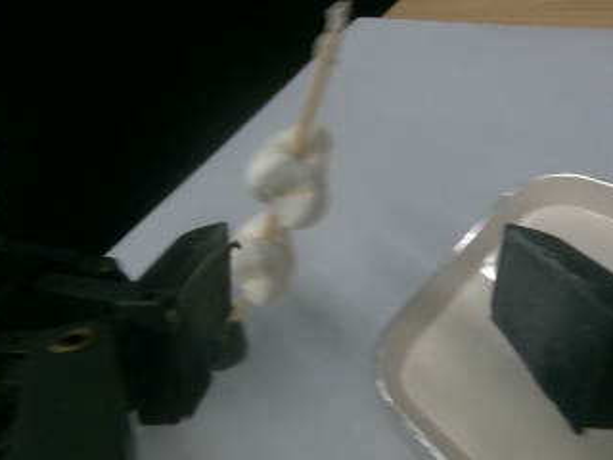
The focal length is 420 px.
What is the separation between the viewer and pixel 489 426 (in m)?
0.177

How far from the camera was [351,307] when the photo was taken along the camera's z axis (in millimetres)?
253

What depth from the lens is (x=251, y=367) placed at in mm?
264

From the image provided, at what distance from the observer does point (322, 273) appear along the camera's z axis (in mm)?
281

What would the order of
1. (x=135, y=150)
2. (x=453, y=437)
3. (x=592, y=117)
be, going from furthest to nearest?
(x=135, y=150) > (x=592, y=117) > (x=453, y=437)

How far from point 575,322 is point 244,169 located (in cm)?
36.7

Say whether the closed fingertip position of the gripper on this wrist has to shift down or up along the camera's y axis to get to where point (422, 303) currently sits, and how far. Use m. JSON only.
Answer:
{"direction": "down", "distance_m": 0.032}

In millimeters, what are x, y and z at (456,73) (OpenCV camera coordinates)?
(124, -128, 337)

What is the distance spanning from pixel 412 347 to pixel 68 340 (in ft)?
0.585

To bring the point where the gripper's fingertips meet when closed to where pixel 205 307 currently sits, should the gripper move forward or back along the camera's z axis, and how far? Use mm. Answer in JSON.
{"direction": "back", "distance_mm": 29}

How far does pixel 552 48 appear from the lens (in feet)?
0.975

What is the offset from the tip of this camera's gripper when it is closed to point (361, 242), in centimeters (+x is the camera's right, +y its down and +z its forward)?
(2.4, 0.2, 16.8)

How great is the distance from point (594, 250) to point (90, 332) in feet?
0.718

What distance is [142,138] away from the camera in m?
0.763

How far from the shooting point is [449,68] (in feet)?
1.135

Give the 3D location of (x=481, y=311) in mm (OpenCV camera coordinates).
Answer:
(90, 42, 209)

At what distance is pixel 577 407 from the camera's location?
7.2 cm

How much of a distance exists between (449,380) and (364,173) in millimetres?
171

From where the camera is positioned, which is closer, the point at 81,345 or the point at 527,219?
the point at 81,345

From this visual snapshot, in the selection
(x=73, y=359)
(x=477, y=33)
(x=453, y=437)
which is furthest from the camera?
(x=477, y=33)

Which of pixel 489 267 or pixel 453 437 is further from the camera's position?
pixel 489 267

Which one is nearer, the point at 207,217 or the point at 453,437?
the point at 453,437

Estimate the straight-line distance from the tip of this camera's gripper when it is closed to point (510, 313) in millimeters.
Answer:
41

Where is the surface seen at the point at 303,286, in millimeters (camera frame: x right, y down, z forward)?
(-2, 38, 283)

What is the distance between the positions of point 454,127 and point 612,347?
0.860ft

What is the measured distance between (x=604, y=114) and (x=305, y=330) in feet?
0.735

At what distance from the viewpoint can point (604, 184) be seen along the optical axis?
198 millimetres
